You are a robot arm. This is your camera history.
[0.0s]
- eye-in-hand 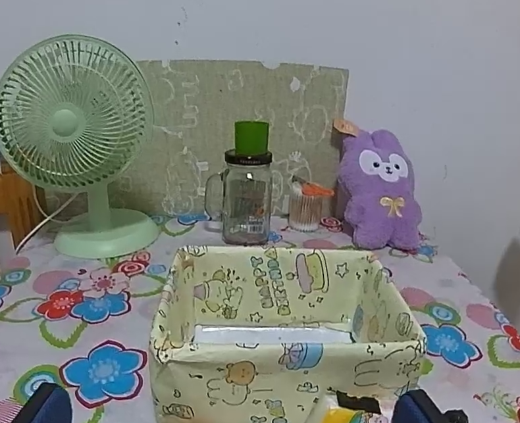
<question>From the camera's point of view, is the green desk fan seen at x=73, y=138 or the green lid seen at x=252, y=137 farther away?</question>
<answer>green lid</answer>
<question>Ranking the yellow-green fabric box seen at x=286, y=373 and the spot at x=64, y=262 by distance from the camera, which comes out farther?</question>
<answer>spot at x=64, y=262</answer>
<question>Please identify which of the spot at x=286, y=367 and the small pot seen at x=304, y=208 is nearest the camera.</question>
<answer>spot at x=286, y=367</answer>
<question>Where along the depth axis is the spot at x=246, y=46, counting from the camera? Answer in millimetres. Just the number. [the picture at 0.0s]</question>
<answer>691</answer>
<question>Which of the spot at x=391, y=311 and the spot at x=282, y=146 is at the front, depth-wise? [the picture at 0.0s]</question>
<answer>spot at x=391, y=311</answer>
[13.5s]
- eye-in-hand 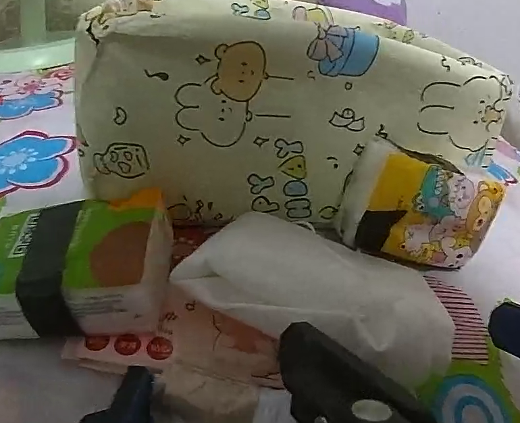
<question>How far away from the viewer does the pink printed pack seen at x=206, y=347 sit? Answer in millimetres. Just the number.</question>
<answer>127</answer>
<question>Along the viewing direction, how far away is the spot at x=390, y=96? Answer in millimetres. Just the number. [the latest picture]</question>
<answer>167</answer>
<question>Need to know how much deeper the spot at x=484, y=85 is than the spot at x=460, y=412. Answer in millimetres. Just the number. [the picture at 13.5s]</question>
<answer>39</answer>
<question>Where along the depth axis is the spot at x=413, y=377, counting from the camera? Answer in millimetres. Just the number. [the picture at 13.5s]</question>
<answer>106</answer>
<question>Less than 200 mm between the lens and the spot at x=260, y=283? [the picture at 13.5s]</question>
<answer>Yes.</answer>
